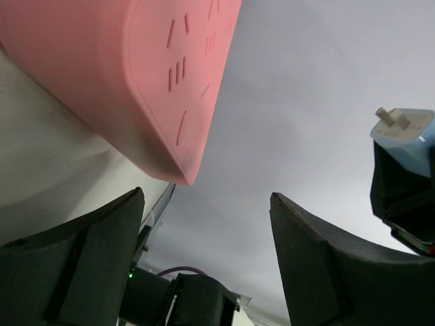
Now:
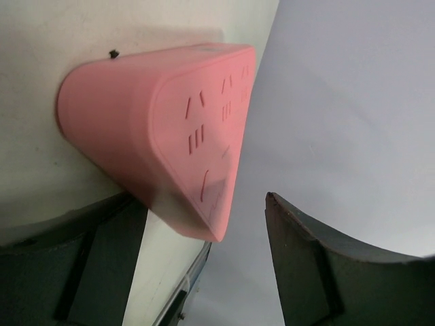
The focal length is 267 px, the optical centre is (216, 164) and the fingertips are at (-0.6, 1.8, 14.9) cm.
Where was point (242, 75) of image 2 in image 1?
[230, 1]
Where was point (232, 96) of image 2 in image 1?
[218, 25]
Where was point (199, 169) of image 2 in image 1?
[178, 109]
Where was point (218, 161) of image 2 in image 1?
[197, 102]
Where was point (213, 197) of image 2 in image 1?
[188, 140]
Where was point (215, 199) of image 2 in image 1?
[191, 143]
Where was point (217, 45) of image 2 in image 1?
out of view
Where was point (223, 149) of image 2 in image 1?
[202, 87]
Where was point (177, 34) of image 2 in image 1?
out of view
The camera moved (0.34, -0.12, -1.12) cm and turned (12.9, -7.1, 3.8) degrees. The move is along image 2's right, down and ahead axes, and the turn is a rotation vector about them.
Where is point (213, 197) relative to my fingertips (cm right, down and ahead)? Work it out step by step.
In image 1: (188, 140)
Lens distortion: small
Without the rotation = (188, 140) rotated by (-12.9, 7.1, -3.8) degrees = (222, 201)
Shift in x = 222 - 213 = 9 px, too small to triangulate
Estimated depth ≈ 13.8 cm
Right of the camera = (x - centre x) * depth / focal length = (213 - 216) * 13.8 / 267 = -0.2 cm
Down from the camera = (y - centre y) * depth / focal length = (197 - 164) * 13.8 / 267 = 1.7 cm
Offset = (right, down, depth) - fingertips = (-0.2, 1.7, 13.8) - (-0.6, 1.8, 14.9) = (0.4, -0.1, -1.1) cm
Would the fingertips close on that exact spot? yes
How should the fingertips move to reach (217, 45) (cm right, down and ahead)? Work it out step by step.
In image 1: out of view, so can't triangulate
Estimated depth ≈ 17.0 cm
Right of the camera = (x - centre x) * depth / focal length = (217 - 216) * 17.0 / 267 = 0.1 cm
Down from the camera = (y - centre y) * depth / focal length = (45 - 164) * 17.0 / 267 = -7.6 cm
Offset = (right, down, depth) - fingertips = (0.1, -7.6, 17.0) - (-0.6, 1.8, 14.9) = (0.7, -9.4, 2.1) cm
Would the fingertips close on that exact spot? no
